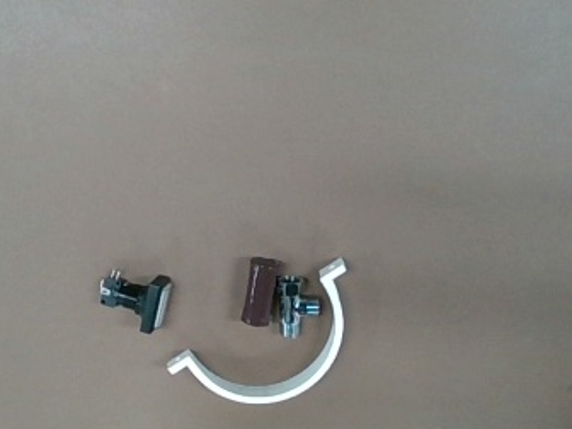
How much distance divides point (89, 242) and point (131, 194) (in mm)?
64

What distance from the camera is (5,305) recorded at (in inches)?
24.81

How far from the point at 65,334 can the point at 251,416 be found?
20.6 cm

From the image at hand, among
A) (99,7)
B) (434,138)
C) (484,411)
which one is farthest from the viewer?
(484,411)

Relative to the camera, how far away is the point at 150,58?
0.592 m

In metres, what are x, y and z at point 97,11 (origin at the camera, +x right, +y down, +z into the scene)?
(-0.169, -0.183, 0.580)

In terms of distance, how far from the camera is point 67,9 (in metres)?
0.578

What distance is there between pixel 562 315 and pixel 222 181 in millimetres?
357

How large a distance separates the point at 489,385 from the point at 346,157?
0.901 feet

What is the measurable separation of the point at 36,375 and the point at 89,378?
2.14 inches

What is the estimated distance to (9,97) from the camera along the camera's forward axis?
590 mm

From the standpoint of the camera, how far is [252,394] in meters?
0.650

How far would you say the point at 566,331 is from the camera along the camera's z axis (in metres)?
0.672

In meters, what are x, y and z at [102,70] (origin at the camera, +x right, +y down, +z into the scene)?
(-0.167, -0.132, 0.591)

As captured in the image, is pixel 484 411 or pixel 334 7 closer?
pixel 334 7

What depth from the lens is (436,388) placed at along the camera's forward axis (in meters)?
0.677

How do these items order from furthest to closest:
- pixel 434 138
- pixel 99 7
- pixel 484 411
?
1. pixel 484 411
2. pixel 434 138
3. pixel 99 7

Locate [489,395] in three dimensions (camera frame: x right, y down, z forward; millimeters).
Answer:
(203, 183, 682)

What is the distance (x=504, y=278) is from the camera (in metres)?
0.657

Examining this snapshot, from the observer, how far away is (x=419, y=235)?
642 mm

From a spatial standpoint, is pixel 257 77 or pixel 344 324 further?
pixel 344 324

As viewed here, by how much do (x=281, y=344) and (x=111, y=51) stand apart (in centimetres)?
32.4
